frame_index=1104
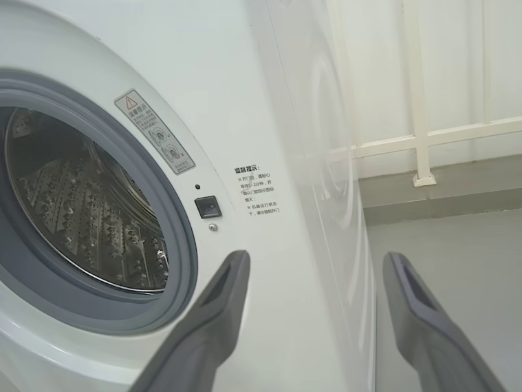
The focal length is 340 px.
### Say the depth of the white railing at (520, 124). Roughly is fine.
1005mm

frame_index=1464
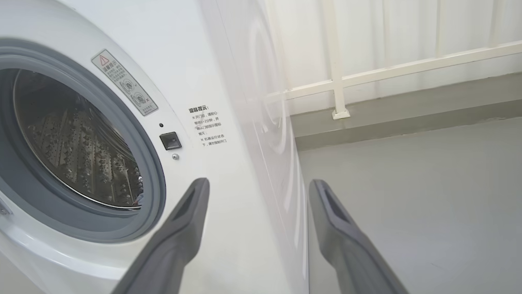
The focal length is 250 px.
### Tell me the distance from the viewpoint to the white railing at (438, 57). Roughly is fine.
1079mm

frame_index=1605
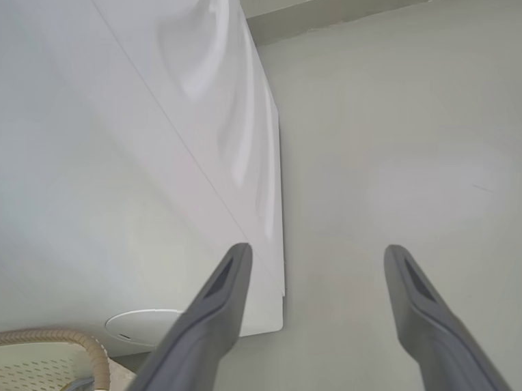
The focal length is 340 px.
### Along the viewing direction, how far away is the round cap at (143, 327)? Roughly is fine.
357mm

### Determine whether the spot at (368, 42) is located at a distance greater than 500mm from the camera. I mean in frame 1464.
yep

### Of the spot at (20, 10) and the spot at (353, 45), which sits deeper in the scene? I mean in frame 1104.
the spot at (353, 45)

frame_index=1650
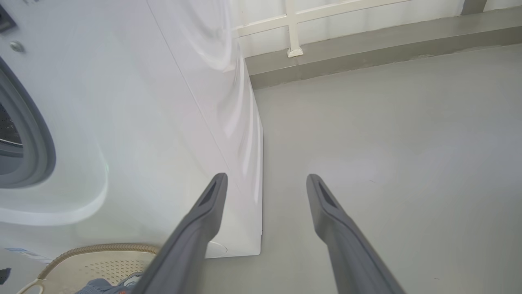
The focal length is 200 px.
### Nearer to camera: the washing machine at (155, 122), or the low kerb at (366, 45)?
the washing machine

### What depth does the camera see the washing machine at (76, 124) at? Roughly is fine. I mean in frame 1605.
175mm

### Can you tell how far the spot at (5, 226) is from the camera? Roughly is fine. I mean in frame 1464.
442mm

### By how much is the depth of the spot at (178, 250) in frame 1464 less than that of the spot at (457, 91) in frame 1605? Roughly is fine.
509mm

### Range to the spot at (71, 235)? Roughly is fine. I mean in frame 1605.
239mm

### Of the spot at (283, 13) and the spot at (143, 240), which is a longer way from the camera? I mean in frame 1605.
the spot at (283, 13)

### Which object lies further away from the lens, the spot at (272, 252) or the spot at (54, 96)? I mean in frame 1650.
the spot at (272, 252)

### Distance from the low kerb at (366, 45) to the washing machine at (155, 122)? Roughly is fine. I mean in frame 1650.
1033mm

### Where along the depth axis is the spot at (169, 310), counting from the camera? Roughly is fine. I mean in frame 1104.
421mm

